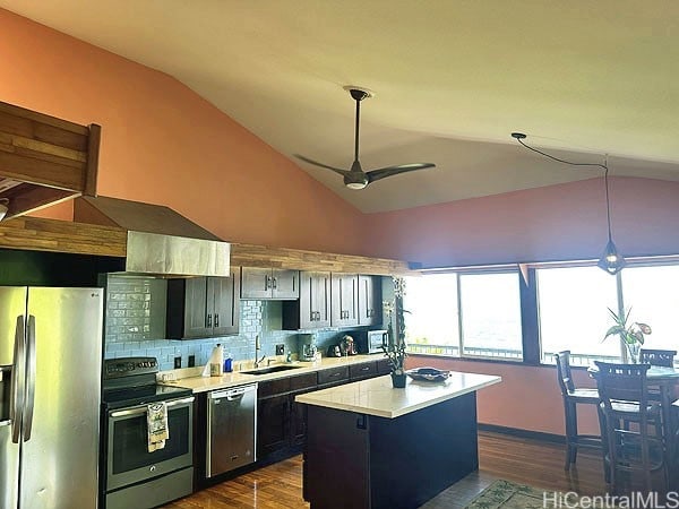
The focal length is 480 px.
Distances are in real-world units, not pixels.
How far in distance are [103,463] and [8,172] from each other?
3.34m

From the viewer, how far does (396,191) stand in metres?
6.41

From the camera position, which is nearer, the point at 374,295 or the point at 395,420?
the point at 395,420

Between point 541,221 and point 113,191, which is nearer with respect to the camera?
point 113,191

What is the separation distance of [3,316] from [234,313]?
2120 millimetres

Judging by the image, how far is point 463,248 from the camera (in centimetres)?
621

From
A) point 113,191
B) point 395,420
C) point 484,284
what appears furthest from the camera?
point 484,284

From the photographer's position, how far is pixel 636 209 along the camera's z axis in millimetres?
5020

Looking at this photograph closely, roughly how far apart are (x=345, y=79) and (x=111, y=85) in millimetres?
2325

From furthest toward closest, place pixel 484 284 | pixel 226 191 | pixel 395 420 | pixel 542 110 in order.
1. pixel 484 284
2. pixel 226 191
3. pixel 395 420
4. pixel 542 110

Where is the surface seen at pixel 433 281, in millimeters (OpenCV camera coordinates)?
(1324, 373, 6711)

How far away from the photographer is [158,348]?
4.46 meters

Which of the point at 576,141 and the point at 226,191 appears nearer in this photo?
the point at 576,141

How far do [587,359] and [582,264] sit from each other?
43.4 inches

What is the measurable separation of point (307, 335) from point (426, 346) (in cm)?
180

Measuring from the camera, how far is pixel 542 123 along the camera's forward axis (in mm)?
3367

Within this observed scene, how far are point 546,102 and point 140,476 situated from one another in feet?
12.8

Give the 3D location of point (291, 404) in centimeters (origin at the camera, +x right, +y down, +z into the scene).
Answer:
(-50, 156, 497)

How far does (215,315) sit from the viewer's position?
464cm

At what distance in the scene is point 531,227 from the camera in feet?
18.6

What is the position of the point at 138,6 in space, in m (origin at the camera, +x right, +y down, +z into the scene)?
(-1.34, -1.66, 3.19)

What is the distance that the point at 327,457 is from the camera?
353 centimetres

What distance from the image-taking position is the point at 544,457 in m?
4.87
